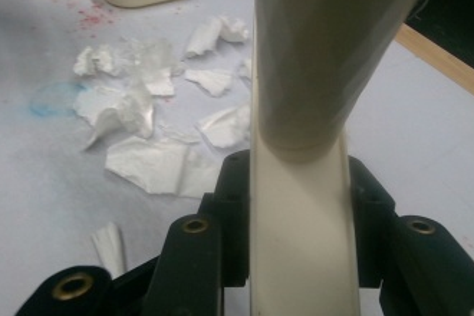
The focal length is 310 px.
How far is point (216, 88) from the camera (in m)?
0.299
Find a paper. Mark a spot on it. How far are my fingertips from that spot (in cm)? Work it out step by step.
Where the fingertips would meet: at (288, 186), depth ≈ 11.2 cm
Paper: at (107, 236), depth ≈ 19.7 cm
Ahead = object depth − fingertip depth = 19.7 − 11.2 = 8.5 cm
Right of the fingertips ≈ -10.8 cm
Down from the fingertips ≈ 3.7 cm
Straight-line distance = √(ahead² + right² + down²) = √(8.5² + (-10.8)² + 3.7²) = 14.2 cm
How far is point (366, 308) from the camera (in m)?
0.198
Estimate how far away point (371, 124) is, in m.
0.304
